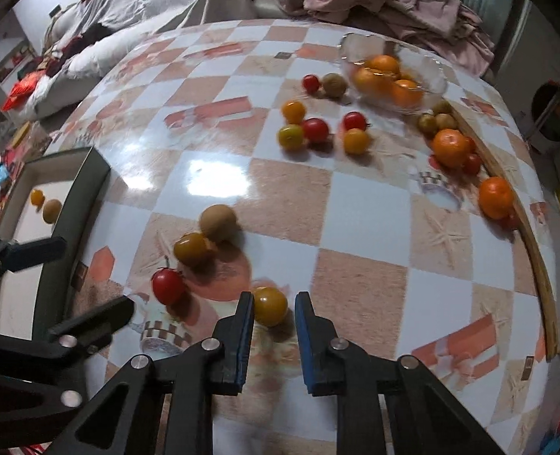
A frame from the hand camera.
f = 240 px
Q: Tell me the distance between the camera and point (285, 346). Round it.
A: about 13 centimetres
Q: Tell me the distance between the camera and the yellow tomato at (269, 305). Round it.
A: about 12 centimetres
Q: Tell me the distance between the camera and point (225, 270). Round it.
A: about 15 centimetres
